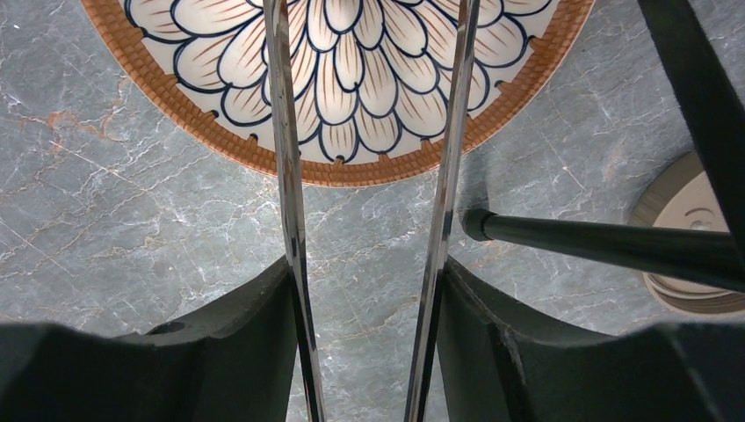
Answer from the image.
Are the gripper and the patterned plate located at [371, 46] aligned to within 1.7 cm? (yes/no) no
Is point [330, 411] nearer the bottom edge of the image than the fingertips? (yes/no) yes
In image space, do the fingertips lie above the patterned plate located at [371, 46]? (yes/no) no
